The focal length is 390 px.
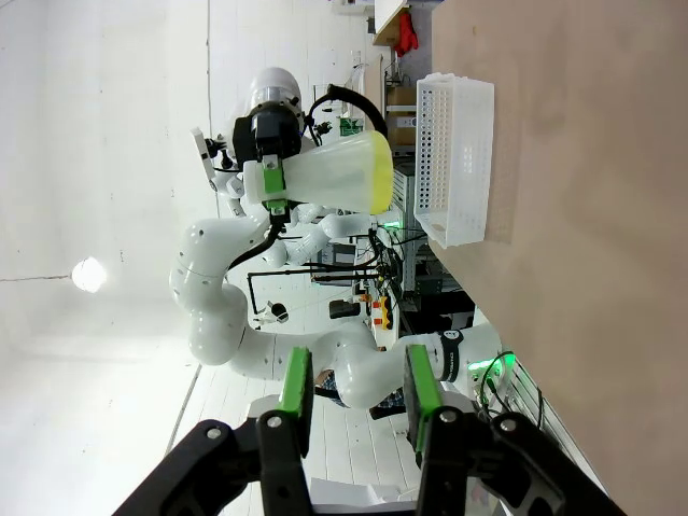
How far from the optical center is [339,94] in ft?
1.876

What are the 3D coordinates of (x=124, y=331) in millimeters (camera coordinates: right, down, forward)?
(-2742, 904, 4253)

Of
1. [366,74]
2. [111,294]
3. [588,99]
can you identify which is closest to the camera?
[588,99]

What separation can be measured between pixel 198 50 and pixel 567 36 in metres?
4.236

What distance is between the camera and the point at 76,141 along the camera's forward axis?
3.679m

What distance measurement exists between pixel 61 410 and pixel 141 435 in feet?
3.381

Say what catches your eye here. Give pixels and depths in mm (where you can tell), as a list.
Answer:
- solutions [377,172]
- flask [326,177]: 448 mm

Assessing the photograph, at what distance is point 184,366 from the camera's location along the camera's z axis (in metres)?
3.836

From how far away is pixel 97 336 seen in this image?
13.415 feet

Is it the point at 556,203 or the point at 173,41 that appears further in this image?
the point at 173,41

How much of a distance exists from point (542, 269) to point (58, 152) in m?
5.053

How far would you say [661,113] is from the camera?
9.19 inches

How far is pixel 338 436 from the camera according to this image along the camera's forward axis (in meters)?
3.066

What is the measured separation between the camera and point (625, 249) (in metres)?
0.303

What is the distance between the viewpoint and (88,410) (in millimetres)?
3066

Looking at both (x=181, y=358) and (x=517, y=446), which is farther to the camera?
(x=181, y=358)

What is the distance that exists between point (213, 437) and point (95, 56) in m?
4.876

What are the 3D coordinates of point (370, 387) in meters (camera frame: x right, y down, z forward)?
(0.056, 0.270, 0.779)
